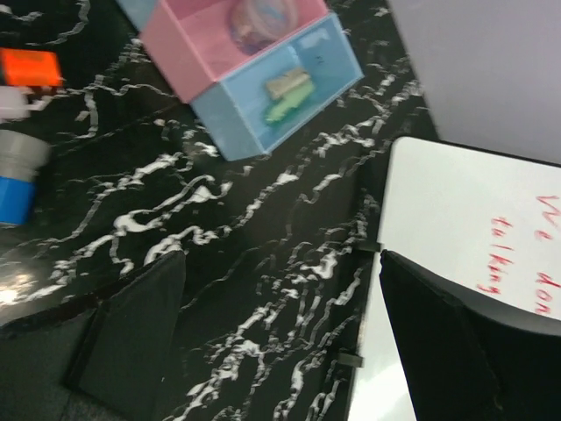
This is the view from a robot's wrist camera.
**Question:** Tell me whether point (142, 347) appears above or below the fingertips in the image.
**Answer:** Point (142, 347) appears below the fingertips in the image.

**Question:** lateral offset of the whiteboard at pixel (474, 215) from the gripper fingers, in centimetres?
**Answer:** Close to 26.3cm to the right.

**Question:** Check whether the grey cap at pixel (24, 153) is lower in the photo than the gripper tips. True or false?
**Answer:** False.

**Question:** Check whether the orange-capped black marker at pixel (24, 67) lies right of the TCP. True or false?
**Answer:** False

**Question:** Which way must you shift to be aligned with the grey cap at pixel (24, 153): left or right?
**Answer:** left

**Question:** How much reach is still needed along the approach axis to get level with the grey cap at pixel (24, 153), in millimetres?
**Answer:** It's 108mm.

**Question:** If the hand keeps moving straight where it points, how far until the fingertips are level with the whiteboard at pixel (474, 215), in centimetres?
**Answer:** Around 21.6cm forward.

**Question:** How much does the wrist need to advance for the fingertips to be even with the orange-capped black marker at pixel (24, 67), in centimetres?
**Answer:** Around 16.7cm forward.

